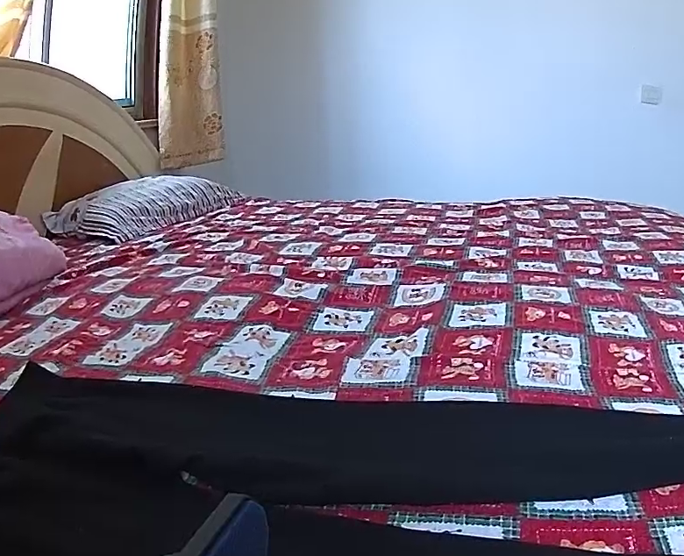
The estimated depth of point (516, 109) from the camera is 2.30 meters.
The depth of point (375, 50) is 2.36 meters.
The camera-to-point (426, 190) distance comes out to 2.49 meters.
